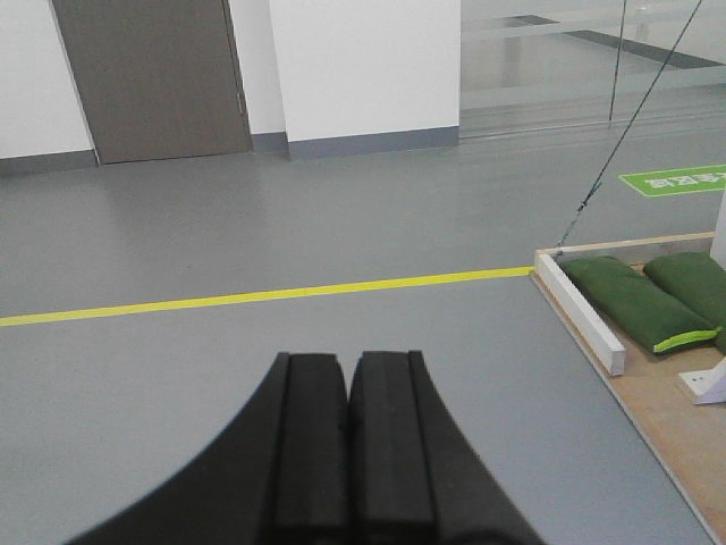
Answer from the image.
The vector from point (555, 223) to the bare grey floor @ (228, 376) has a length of 4.5 ft.
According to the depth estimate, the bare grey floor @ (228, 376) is 4.9 ft from the camera.
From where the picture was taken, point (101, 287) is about 6.6 ft away.
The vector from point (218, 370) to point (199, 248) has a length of 2.7 ft.
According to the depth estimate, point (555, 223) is 7.1 ft from the camera.
